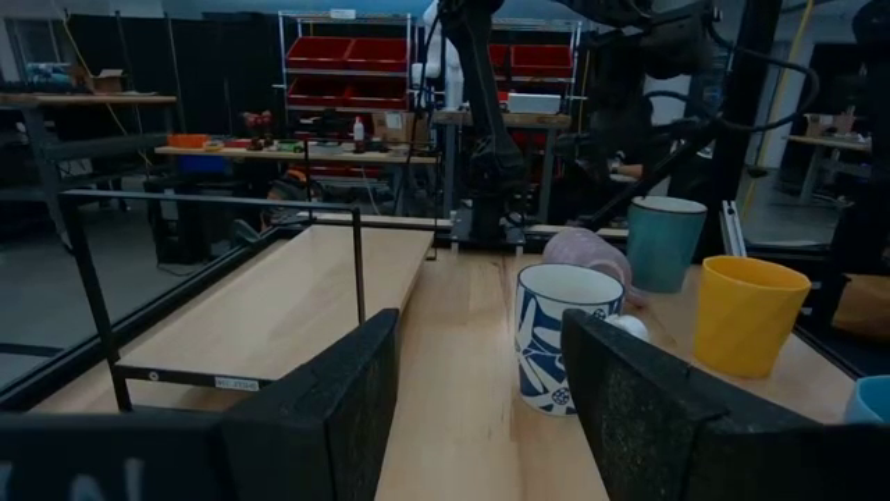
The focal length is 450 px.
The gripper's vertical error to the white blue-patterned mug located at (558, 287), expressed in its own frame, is 9.1 centimeters down.
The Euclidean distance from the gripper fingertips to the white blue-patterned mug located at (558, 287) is 26.2 centimeters.
